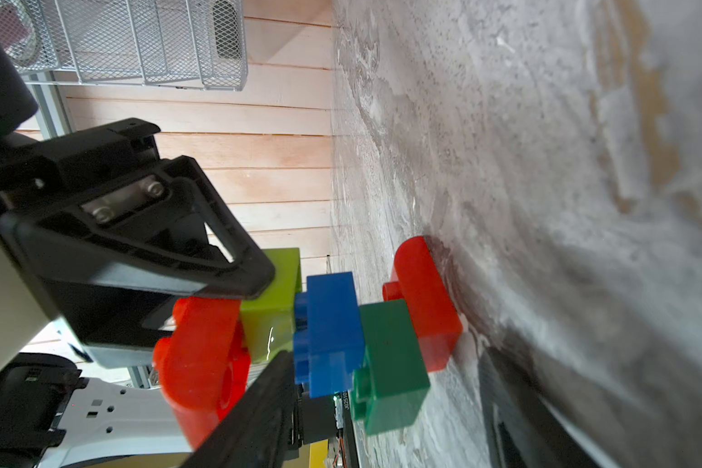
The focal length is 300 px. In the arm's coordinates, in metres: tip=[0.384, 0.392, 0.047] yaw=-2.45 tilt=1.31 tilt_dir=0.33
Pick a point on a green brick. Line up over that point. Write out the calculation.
Green brick: pixel (390, 382)
Where the gripper would land: (482, 350)
Gap right in the image ≈ -0.002 m
Gap up in the image ≈ -0.005 m
Image right, in the arm's axes = (cos(yaw), sin(yaw)) = (cos(-2.45), sin(-2.45)) = (-0.770, -0.638)
Image up, in the arm's axes = (-sin(yaw), cos(yaw)) = (0.638, -0.770)
Move = gap right × image right + gap up × image up = -0.002 × (-0.770, -0.638) + (-0.005) × (0.638, -0.770) = (-0.002, 0.005) m
New position = tip + move = (0.384, 0.392) + (-0.002, 0.005) = (0.382, 0.397) m
Distance to move = √((-0.002)² + 0.005²) = 0.005 m
Lined up before moving (within 0.02 m)? 0.005 < 0.02, so yes
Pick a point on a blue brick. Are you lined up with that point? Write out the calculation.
Blue brick: pixel (329, 338)
Where the gripper would land: (482, 350)
Gap right in the image ≈ -0.014 m
Gap up in the image ≈ 0.004 m
Image right, in the arm's axes = (cos(yaw), sin(yaw)) = (cos(-2.45), sin(-2.45)) = (-0.770, -0.638)
Image up, in the arm's axes = (-sin(yaw), cos(yaw)) = (0.638, -0.770)
Move = gap right × image right + gap up × image up = -0.014 × (-0.770, -0.638) + 0.004 × (0.638, -0.770) = (0.013, 0.006) m
New position = tip + move = (0.384, 0.392) + (0.013, 0.006) = (0.397, 0.398) m
Distance to move = √(0.013² + 0.006²) = 0.014 m
Lined up (within 0.02 m)? 0.014 < 0.02, so yes
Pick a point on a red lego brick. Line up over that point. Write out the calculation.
Red lego brick: pixel (417, 287)
Where the gripper would land: (482, 350)
Gap right in the image ≈ -0.031 m
Gap up in the image ≈ 0.010 m
Image right, in the arm's axes = (cos(yaw), sin(yaw)) = (cos(-2.45), sin(-2.45)) = (-0.770, -0.638)
Image up, in the arm's axes = (-sin(yaw), cos(yaw)) = (0.638, -0.770)
Move = gap right × image right + gap up × image up = -0.031 × (-0.770, -0.638) + 0.010 × (0.638, -0.770) = (0.030, 0.012) m
New position = tip + move = (0.384, 0.392) + (0.030, 0.012) = (0.414, 0.404) m
Distance to move = √(0.030² + 0.012²) = 0.032 m
Lined up before moving (within 0.02 m)? 0.032 ≥ 0.02, so no
